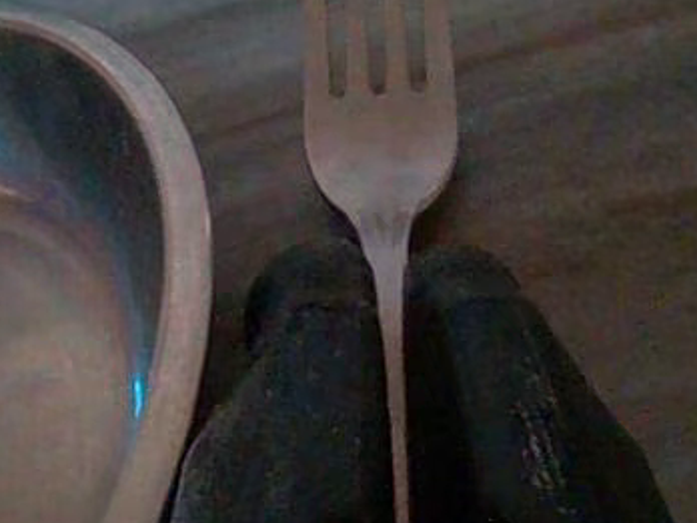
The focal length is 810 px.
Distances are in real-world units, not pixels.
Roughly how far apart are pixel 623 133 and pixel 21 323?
9.4 centimetres

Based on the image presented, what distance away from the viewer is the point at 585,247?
10.5cm

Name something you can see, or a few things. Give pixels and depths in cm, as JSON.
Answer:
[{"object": "fork", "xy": [377, 105], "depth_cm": 12.6}]

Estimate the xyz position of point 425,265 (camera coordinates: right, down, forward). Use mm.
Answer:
(9, 0, 94)

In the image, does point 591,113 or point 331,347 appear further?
point 591,113

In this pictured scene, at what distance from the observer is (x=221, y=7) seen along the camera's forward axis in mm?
153

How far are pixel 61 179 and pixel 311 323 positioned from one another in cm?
7.4

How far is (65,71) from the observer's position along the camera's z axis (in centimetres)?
12.2

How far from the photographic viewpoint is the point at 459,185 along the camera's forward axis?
0.382ft

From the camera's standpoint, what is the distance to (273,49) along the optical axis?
0.453ft

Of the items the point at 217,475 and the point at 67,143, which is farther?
the point at 67,143

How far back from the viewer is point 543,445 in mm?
65

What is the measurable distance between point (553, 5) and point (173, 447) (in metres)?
0.099

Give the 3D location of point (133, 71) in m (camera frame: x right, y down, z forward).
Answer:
(-0.033, -0.029, 0.121)

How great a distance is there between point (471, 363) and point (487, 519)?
13mm

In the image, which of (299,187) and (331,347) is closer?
(331,347)

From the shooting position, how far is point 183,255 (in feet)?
0.304

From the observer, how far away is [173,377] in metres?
0.076
